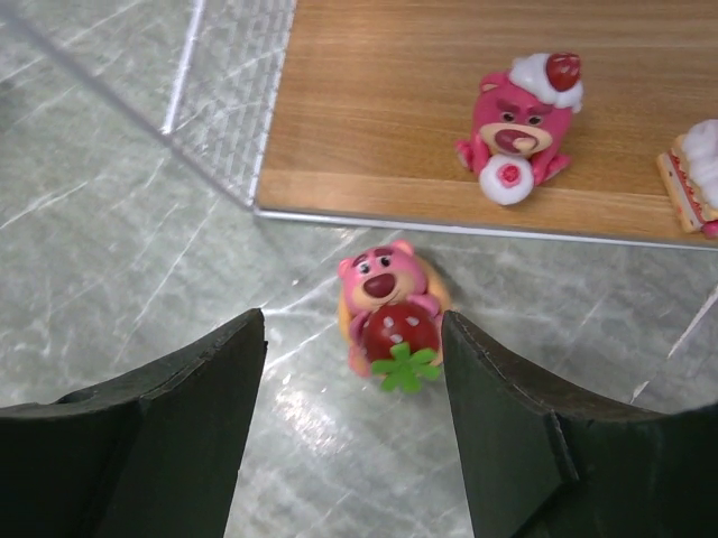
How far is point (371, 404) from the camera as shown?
0.213 metres

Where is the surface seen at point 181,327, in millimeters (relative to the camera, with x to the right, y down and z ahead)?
(-101, 33, 238)

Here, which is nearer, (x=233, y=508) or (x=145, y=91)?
(x=233, y=508)

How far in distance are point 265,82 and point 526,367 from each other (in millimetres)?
231

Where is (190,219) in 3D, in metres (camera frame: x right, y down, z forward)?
(-0.101, -0.027, 0.251)

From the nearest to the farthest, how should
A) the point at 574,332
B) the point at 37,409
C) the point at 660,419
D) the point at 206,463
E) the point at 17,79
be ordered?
the point at 660,419
the point at 37,409
the point at 206,463
the point at 574,332
the point at 17,79

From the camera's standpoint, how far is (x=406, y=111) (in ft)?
0.741

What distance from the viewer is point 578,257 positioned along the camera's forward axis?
209mm

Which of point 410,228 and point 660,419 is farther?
point 410,228

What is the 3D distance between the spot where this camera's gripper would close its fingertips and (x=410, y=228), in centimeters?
8.8

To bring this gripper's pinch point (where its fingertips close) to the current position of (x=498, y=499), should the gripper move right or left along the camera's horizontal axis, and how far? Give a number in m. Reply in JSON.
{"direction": "right", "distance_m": 0.031}

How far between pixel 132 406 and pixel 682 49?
0.264m

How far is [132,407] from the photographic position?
7.0 cm

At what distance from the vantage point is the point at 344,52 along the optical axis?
239 millimetres

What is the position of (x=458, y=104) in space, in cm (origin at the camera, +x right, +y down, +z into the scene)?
(4.6, -8.2, 22.2)

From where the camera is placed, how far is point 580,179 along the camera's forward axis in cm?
20.3

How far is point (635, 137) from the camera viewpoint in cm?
20.3

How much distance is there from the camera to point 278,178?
0.231 meters

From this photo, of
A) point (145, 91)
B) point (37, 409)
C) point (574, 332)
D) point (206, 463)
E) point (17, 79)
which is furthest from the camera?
point (17, 79)

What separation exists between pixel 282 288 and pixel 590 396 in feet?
0.578

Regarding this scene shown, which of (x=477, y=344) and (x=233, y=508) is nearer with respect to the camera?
(x=477, y=344)

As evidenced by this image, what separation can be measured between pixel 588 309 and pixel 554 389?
0.459ft

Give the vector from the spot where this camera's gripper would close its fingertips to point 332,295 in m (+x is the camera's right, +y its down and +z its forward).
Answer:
(-0.013, -0.004, 0.078)

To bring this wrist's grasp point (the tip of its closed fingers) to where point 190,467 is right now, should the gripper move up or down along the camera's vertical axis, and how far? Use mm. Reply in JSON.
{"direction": "down", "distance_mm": 23}

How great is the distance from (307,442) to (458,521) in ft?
0.255

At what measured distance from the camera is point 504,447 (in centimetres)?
8.1

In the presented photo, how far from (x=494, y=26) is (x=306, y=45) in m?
0.101
